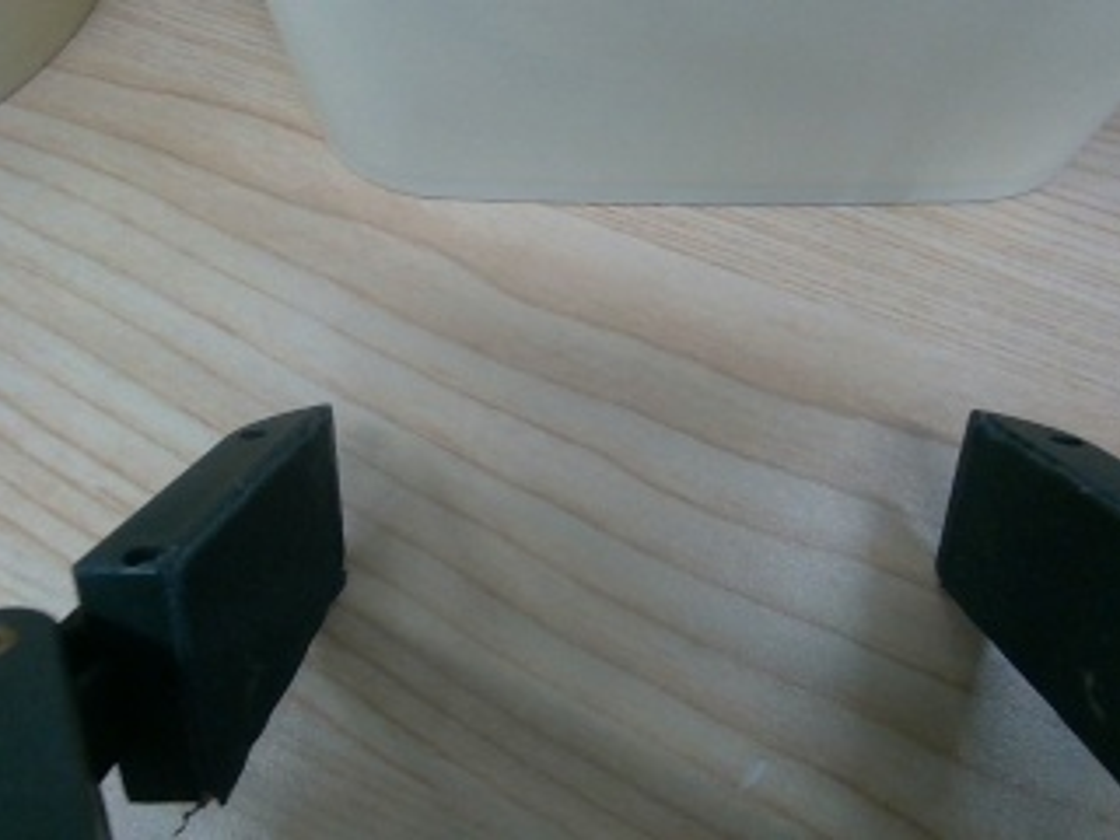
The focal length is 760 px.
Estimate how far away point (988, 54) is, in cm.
10.4
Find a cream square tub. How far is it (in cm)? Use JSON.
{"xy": [736, 92], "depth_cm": 11.1}
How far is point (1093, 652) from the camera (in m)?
0.07
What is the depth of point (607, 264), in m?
0.13
